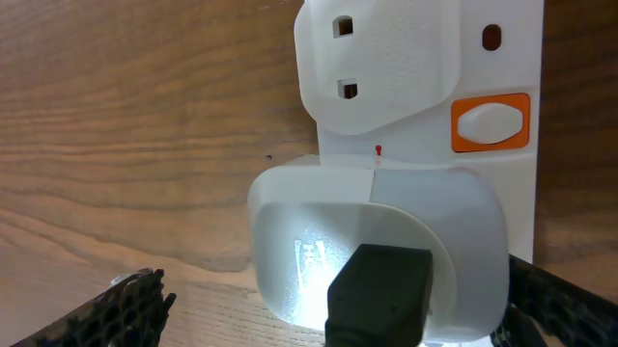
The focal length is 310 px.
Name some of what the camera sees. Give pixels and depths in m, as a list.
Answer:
- socket (526, 58): 0.085 m
- black USB plug (379, 295): 0.053 m
- white adapter (377, 231): 0.072 m
- orange-rimmed white switch (491, 122): 0.089 m

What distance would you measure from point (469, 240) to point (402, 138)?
3.9 cm

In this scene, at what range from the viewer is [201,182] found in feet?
0.56

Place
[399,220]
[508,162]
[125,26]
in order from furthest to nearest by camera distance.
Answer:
1. [125,26]
2. [508,162]
3. [399,220]

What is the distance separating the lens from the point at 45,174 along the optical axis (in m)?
0.23

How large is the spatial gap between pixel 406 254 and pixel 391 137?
1.67 inches

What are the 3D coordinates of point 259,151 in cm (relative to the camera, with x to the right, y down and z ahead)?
(-2.2, -1.0, 15.0)

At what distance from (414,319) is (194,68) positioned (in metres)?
0.15

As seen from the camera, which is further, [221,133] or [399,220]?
[221,133]

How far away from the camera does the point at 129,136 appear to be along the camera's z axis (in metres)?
0.18

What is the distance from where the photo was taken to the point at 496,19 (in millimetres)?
83

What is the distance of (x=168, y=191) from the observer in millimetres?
181

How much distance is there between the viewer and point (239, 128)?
15.2 cm

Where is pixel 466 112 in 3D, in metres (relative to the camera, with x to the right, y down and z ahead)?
(0.046, -0.017, 0.089)

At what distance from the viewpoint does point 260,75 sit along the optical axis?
141 millimetres

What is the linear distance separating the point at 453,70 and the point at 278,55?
0.08 metres

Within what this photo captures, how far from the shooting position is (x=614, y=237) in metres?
0.10

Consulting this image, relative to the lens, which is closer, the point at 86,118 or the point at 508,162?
the point at 508,162
